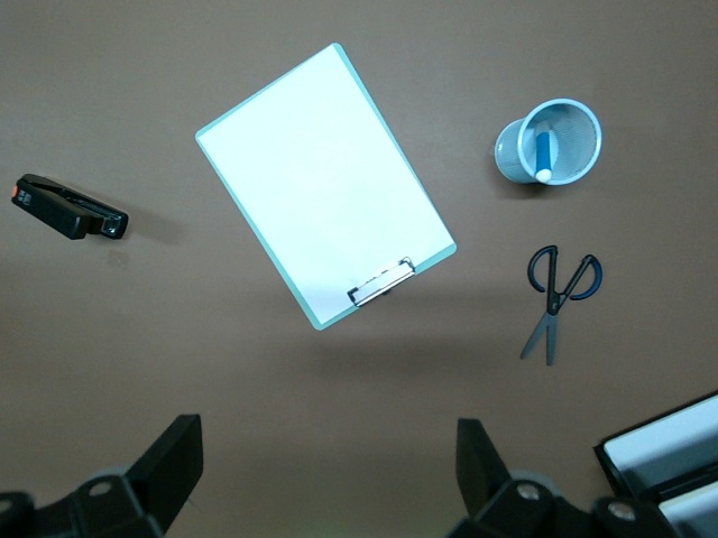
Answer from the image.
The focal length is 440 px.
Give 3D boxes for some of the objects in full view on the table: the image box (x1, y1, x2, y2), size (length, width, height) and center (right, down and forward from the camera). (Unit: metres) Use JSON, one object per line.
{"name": "black stapler", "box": [12, 174, 129, 240], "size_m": [0.126, 0.039, 0.089], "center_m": [-0.369, -0.078, 0.543]}

